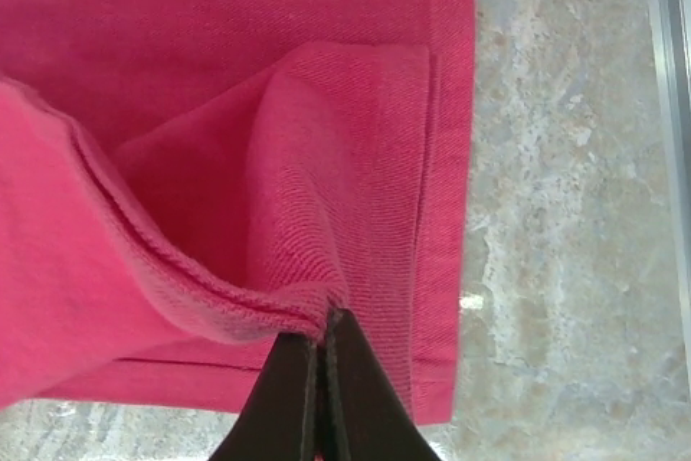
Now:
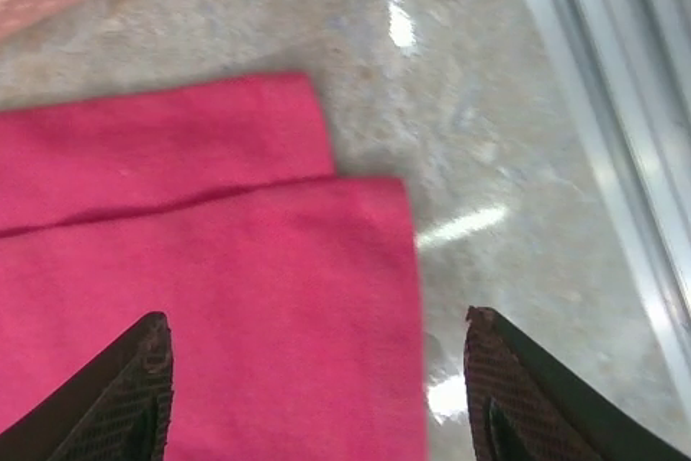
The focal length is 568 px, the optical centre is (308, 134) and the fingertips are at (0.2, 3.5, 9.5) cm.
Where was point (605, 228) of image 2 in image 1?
[665, 231]
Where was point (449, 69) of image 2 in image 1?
[570, 56]
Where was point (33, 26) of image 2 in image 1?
out of view
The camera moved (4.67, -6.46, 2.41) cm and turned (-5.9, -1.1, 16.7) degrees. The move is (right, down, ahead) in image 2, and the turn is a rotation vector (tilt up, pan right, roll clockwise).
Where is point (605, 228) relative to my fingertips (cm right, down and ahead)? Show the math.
Same point in image 1: (665, 231)
Lens distortion: small
Without the rotation = (665, 231) rotated by (5.9, 1.1, -16.7) degrees = (684, 65)
Parallax in y = 65 - 228 = -163 px
Pixels from centre = 65 - 134 = -69 px
Depth = (focal length * move down - pixels from centre * move ahead) / parallax = (568 * (-6.46) - (-69) * 2.41) / (-163) = (-3669.28 - (-166.29)) / (-163) = -3502.99 / (-163) = 21.5 cm
Right of the camera ≈ 11.4 cm
Down from the camera ≈ 3.6 cm
From the fingertips = (right, down, depth) - fingertips = (11.4, 3.6, 21.5) - (0.2, 3.5, 9.5) = (11.2, 0.1, 12.0) cm
Would closing now pinch that exact spot? no
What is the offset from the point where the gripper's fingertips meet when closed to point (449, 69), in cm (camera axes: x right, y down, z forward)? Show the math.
Same point in image 1: (570, 56)
Lens distortion: small
Without the rotation = (570, 56) rotated by (5.9, 1.1, -16.7) degrees = (547, -82)
Parallax in y = -82 - 69 = -151 px
Pixels from centre = -82 - 134 = -216 px
Depth = (focal length * move down - pixels from centre * move ahead) / parallax = (568 * (-6.46) - (-216) * 2.41) / (-151) = (-3669.28 - (-520.56)) / (-151) = -3148.72 / (-151) = 20.9 cm
Right of the camera = (x - centre x) * depth / focal length = (449 - 308) * 20.9 / 568 = 5.2 cm
Down from the camera = (y - centre y) * depth / focal length = (69 - 134) * 20.9 / 568 = -2.4 cm
From the fingertips = (right, down, depth) - fingertips = (5.2, -2.4, 20.9) - (0.2, 3.5, 9.5) = (5.0, -5.9, 11.4) cm
Would closing now pinch that exact spot? no
